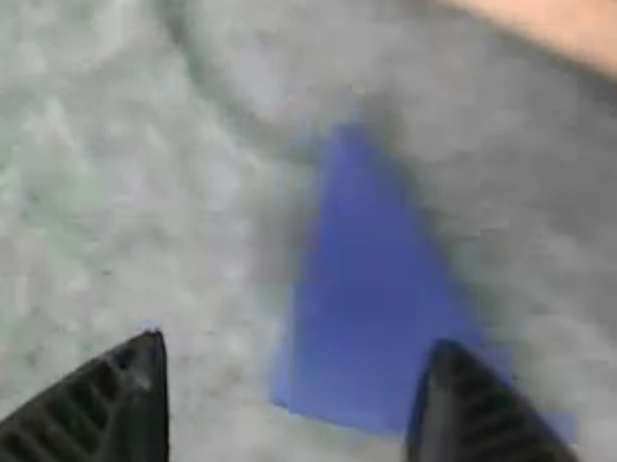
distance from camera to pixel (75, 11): 6 inches
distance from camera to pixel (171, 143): 6 inches
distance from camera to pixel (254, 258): 6 inches
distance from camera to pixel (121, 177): 6 inches
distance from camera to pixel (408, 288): 6 inches
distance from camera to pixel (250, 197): 6 inches
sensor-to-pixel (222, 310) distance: 6 inches
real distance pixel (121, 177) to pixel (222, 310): 1 inch
